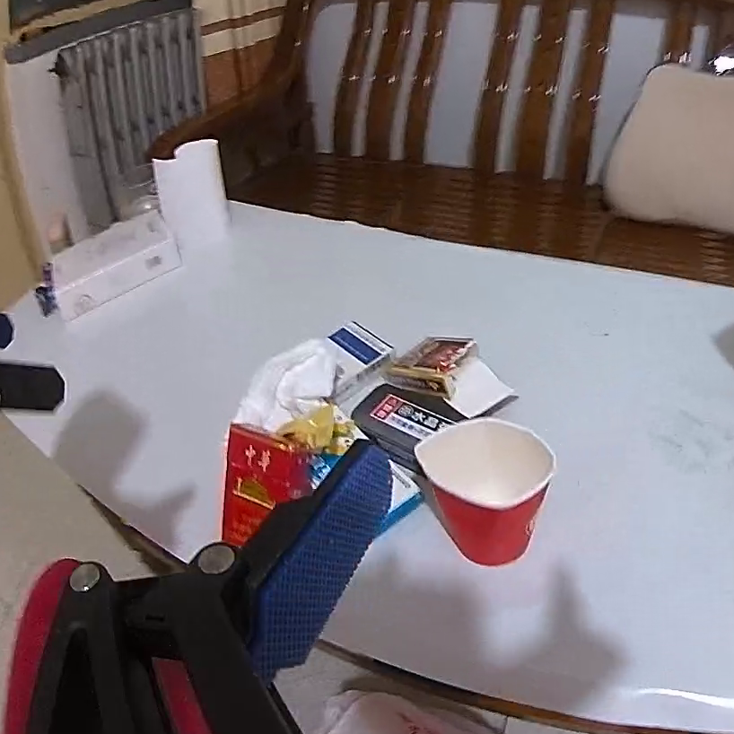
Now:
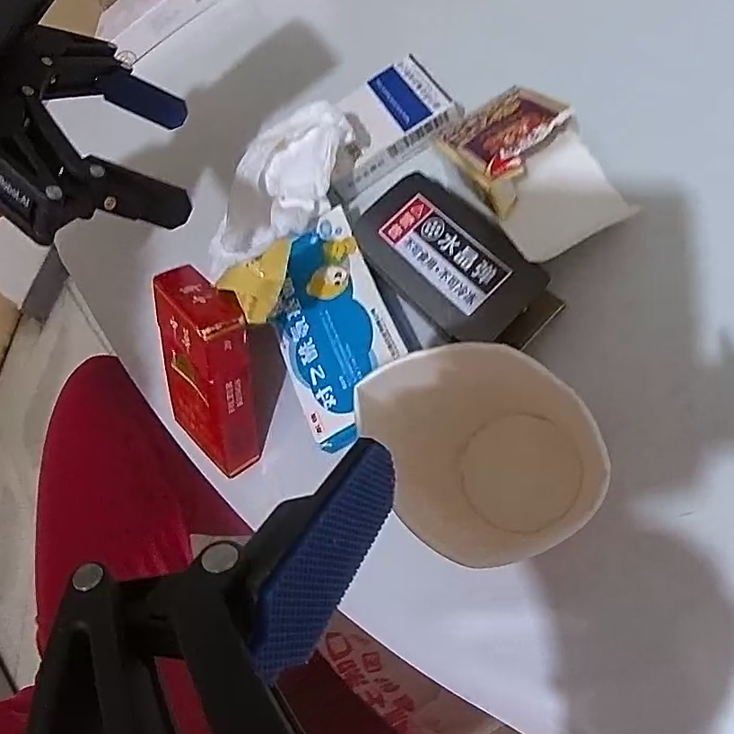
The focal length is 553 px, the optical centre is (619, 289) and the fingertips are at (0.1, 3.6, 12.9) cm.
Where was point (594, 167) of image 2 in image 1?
[488, 371]
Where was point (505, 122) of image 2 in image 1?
[436, 351]
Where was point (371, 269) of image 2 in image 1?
[369, 436]
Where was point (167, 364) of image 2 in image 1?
[227, 493]
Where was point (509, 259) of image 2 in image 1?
[457, 419]
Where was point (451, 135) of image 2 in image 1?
[400, 363]
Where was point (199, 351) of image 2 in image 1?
[279, 466]
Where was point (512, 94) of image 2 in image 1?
[430, 340]
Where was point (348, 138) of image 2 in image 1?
[338, 362]
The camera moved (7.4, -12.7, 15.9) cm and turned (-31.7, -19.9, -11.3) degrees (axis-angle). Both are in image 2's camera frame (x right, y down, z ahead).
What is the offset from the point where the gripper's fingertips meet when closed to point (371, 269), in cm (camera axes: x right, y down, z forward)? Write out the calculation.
In image 1: (369, 436)
Lens distortion: too large to triangulate
Depth by eye ≈ 25.2 cm
Right of the camera ≈ -12.1 cm
Down from the camera ≈ -1.0 cm
Offset = (right, down, depth) - fingertips = (-12.1, -1.0, 25.2) - (0.1, 3.6, 12.9) = (-12.2, -4.6, 12.3) cm
Between the fingers? no
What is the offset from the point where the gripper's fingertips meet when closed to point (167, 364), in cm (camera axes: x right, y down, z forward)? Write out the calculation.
In image 1: (227, 493)
Lens distortion: noticeable, but triangulation still works here
With the camera's turn undone = (227, 493) rotated by (31.7, 19.9, 11.3) degrees = (472, 119)
Parallax in x = 472 - 167 = 305 px
Pixels from centre = 472 - 619 = -147 px
Depth = (focal length * move right - pixels from centre * move ahead) / parallax = (553 * 7.4 - (-147) * 15.9) / 305 = (4092.2 - (-2337.3)) / 305 = 6429.5 / 305 = 21.1 cm
Right of the camera ≈ -23.2 cm
Down from the camera ≈ 3.9 cm
Offset = (right, down, depth) - fingertips = (-23.2, 3.9, 21.1) - (0.1, 3.6, 12.9) = (-23.3, 0.3, 8.2) cm
Between the fingers? no
